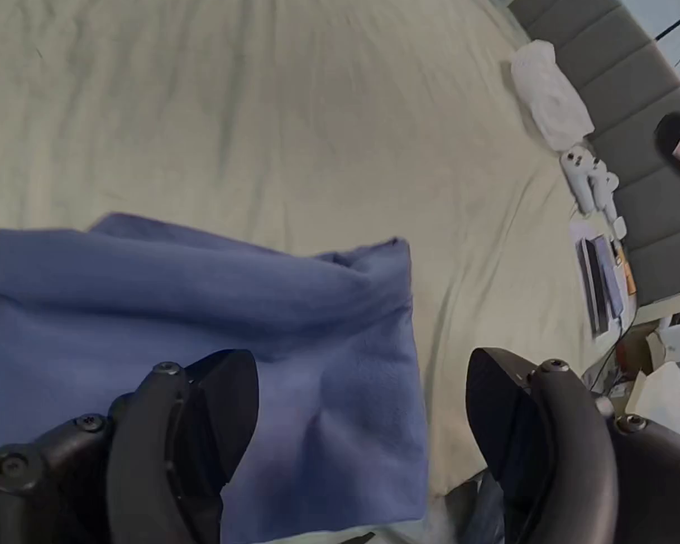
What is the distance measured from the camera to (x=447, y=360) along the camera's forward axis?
0.244 m

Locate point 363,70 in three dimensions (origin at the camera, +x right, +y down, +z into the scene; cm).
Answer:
(2.3, -20.9, 28.4)

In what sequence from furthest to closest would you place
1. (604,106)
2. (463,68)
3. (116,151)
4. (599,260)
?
(604,106) > (599,260) > (463,68) > (116,151)

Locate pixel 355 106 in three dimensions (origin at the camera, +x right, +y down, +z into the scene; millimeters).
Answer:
(13, -152, 264)

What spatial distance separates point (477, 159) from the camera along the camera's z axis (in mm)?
339

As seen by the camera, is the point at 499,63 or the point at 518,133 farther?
the point at 499,63

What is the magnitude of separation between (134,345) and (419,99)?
353 mm

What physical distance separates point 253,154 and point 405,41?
30.2cm

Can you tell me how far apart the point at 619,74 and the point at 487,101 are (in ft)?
1.945

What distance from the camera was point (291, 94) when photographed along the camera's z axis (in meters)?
0.234

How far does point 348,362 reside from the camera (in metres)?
0.195

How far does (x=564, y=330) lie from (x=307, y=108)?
1.324 feet

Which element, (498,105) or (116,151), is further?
(498,105)

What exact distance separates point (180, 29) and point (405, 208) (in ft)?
0.841

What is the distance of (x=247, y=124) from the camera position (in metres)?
0.209

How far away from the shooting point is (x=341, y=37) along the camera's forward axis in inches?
11.09

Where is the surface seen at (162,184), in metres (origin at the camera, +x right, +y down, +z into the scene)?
(-0.112, -0.050, 0.174)

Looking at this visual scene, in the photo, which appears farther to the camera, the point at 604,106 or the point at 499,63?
the point at 604,106

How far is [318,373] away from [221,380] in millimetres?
103

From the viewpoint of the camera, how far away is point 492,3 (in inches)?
26.17

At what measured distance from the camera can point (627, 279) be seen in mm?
525

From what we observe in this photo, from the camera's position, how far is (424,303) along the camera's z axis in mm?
247

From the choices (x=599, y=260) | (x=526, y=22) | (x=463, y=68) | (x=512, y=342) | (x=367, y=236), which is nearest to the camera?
(x=367, y=236)
